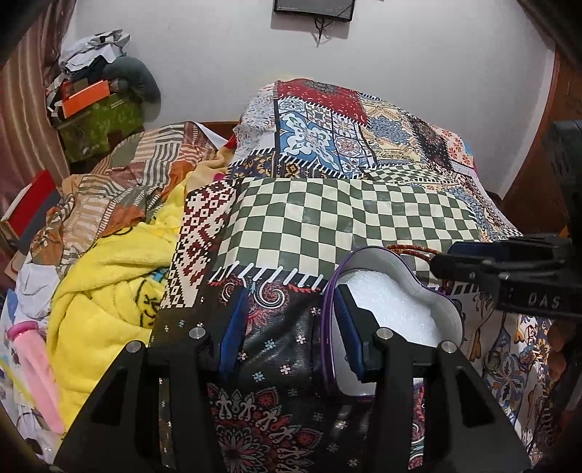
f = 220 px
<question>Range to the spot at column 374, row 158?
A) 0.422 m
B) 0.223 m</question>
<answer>A</answer>
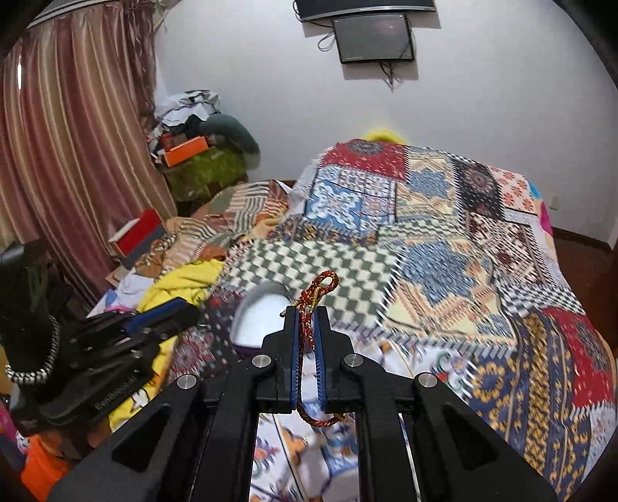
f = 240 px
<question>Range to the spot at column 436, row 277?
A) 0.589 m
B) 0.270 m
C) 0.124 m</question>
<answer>B</answer>
